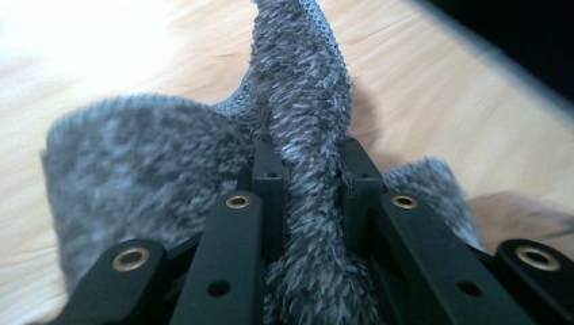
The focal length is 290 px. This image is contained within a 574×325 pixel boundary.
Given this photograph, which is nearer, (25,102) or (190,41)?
(25,102)

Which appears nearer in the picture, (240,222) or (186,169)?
(240,222)

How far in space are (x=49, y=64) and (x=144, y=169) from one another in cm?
20.8

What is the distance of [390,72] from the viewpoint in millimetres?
296

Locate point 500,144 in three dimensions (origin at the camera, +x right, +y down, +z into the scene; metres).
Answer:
(0.203, -0.018, 0.278)

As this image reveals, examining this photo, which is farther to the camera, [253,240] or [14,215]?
[14,215]

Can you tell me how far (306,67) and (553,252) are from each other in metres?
0.09

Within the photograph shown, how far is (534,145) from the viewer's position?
28.4 centimetres

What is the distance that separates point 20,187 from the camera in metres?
0.19

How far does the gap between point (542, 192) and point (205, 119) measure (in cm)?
29.9

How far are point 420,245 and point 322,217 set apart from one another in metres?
0.03

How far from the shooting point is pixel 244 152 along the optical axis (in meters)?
0.12

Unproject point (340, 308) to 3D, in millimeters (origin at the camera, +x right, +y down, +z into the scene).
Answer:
(14, 38, 76)

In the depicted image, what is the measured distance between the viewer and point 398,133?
263 mm

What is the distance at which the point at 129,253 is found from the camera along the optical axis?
62 mm

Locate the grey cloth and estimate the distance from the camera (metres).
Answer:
[305,102], 0.101 metres

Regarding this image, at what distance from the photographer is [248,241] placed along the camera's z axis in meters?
0.06

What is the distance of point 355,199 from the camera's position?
8.3cm
